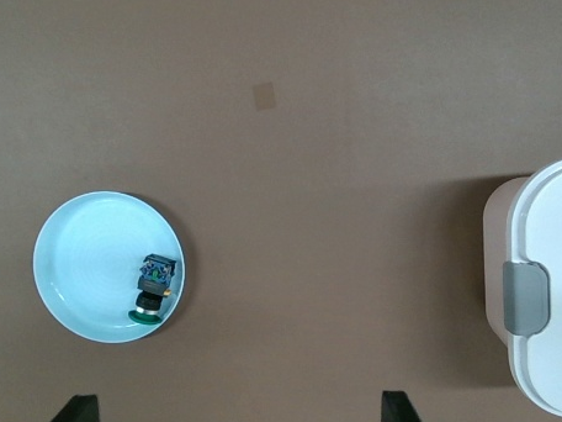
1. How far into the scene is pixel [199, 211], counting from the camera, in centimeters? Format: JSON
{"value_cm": 57.7}
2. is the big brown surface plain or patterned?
it's mostly plain brown, with one small tan square mark on it.
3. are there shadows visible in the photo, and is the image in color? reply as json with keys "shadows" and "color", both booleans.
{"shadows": true, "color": true}
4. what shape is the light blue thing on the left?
it's round, like a circle.
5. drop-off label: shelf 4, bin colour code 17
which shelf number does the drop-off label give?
the label says shelf 4.
